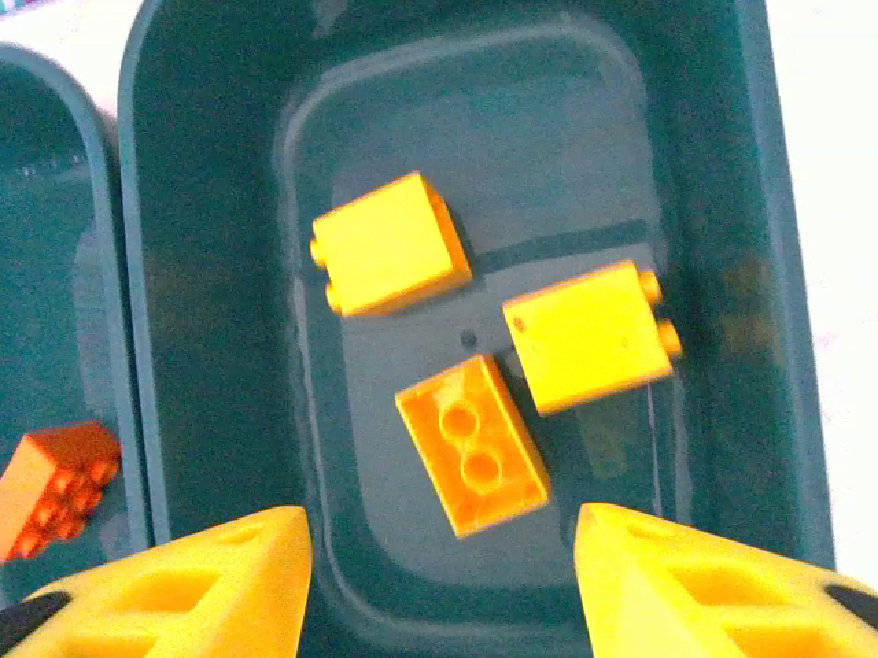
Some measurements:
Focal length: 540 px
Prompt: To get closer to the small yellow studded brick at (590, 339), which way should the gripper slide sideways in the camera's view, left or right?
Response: right

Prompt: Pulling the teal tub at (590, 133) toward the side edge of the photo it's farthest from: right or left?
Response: left

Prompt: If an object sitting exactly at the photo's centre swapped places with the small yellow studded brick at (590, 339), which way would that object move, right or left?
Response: right

